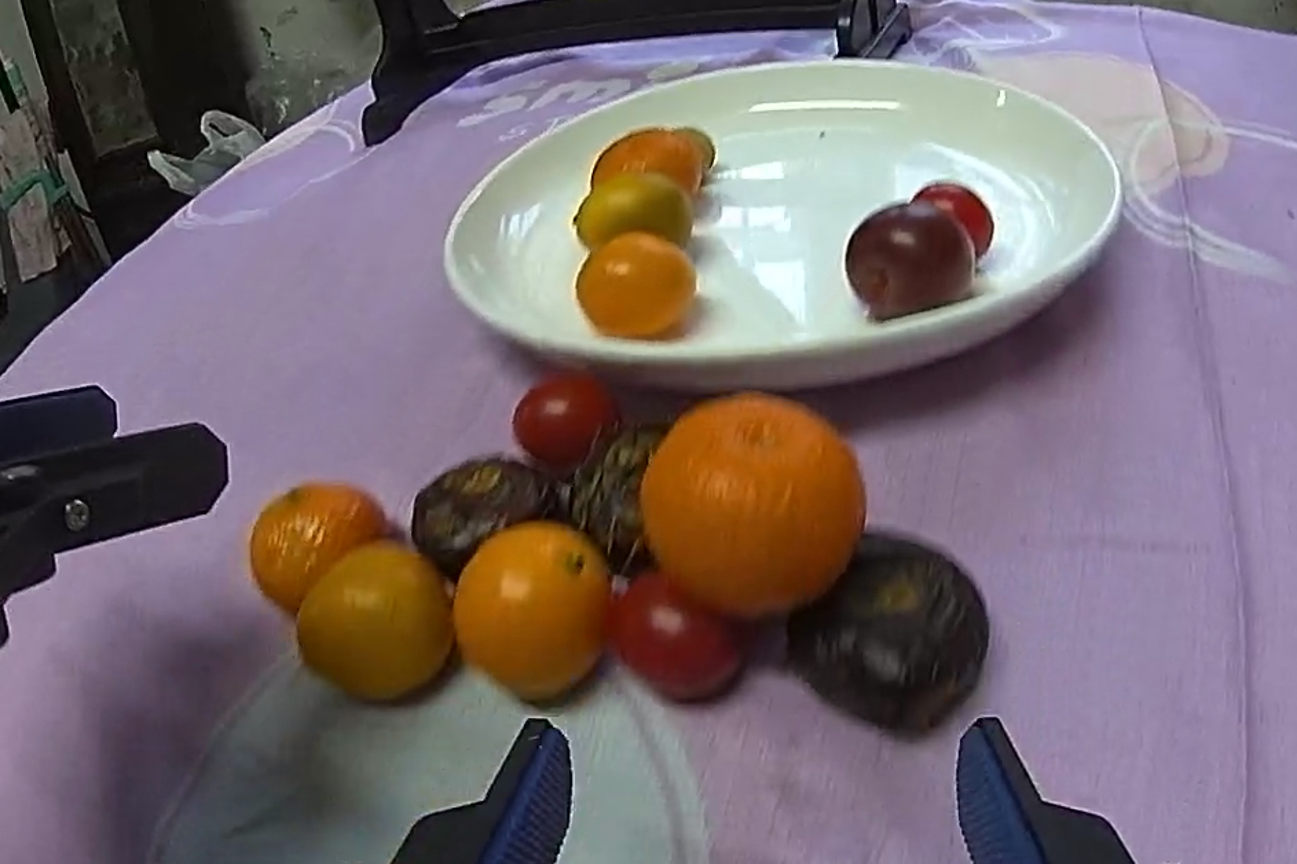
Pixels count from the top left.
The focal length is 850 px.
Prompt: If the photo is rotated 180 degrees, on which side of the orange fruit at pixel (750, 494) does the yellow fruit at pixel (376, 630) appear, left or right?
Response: right

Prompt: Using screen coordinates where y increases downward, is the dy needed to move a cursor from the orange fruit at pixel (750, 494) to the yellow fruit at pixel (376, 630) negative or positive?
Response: positive

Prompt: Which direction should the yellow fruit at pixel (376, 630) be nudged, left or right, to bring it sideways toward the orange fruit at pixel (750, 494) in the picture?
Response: right

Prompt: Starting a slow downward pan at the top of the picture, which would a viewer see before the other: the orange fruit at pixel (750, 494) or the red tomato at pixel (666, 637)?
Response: the orange fruit

